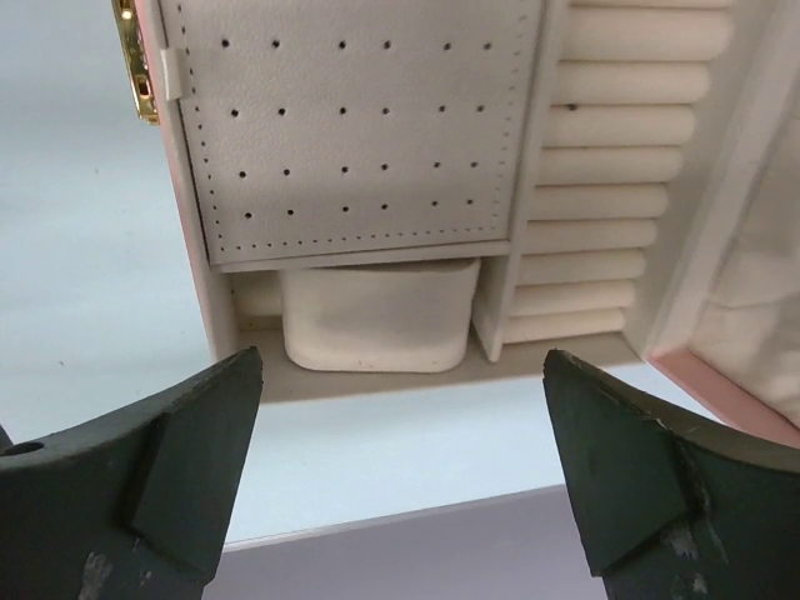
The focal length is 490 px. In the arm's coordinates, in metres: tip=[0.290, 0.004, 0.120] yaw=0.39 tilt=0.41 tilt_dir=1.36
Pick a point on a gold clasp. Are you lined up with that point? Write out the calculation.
Gold clasp: at (126, 55)
Going straight down, the gripper lands at: (386, 318)
Gap right in the image ~ -0.060 m
Gap up in the image ~ 0.084 m
Image right, in the arm's axes = (cos(yaw), sin(yaw)) = (cos(0.39), sin(0.39)) = (0.925, 0.380)
Image up, in the arm's axes = (-sin(yaw), cos(yaw)) = (-0.380, 0.925)
Move = gap right * image right + gap up * image up = -0.060 * (0.925, 0.380) + 0.084 * (-0.380, 0.925) = (-0.087, 0.055) m
New position = tip + move = (0.290, 0.004) + (-0.087, 0.055) = (0.203, 0.059) m
Distance to move = sqrt((-0.087)**2 + 0.055**2) = 0.103 m
Lined up (within 0.02 m)? 0.103 >= 0.02, so no
